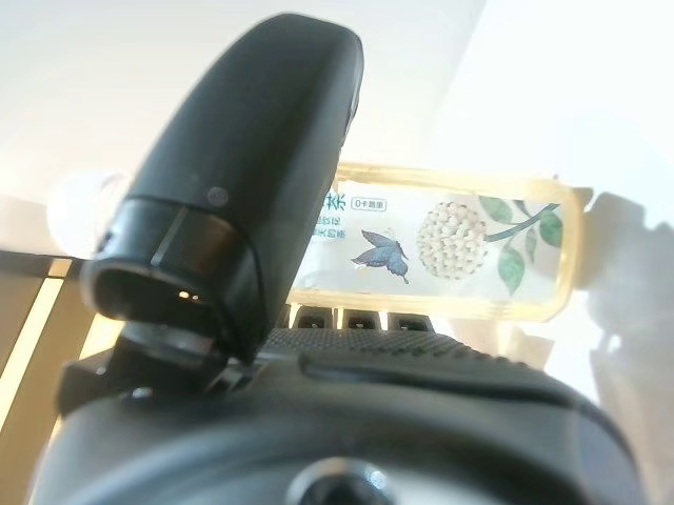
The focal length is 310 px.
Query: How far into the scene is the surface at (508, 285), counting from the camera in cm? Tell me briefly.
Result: Depth: 11.0 centimeters.
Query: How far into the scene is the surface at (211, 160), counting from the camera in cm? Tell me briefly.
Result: Depth: 5.7 centimeters.
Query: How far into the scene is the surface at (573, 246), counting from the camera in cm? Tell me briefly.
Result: Depth: 11.2 centimeters.
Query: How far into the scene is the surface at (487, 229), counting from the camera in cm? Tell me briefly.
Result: Depth: 11.1 centimeters.
